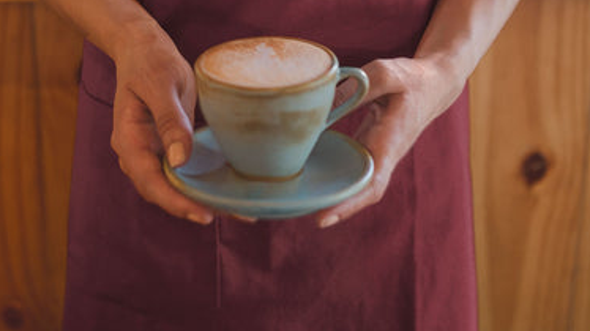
the saucer rim depth estimate: 98.1 cm
the spot at pixel [256, 22] depth estimate: 119.7 cm
the ceramic saucer depth estimate: 100.1 cm
the cappuccino cup @ [272, 101] depth estimate: 99.0 cm
the spot at pixel [496, 81] depth estimate: 150.0 cm
the spot at pixel [272, 240] depth estimate: 122.4 cm
range the cappuccino cup @ [272, 101] to the ceramic saucer @ [273, 197]: 6.8 cm
